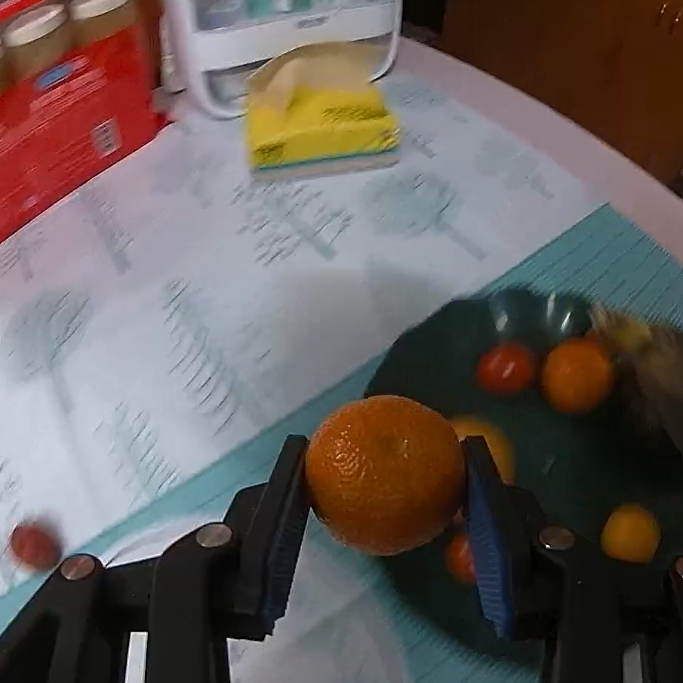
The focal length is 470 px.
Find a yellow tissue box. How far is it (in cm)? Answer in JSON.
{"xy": [315, 109], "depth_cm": 36.4}
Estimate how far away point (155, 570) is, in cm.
6.6
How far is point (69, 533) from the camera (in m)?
0.22
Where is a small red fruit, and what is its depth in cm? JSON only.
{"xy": [508, 367], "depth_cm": 26.6}
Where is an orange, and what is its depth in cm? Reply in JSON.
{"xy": [382, 463], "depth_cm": 9.7}
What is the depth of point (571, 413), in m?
0.27
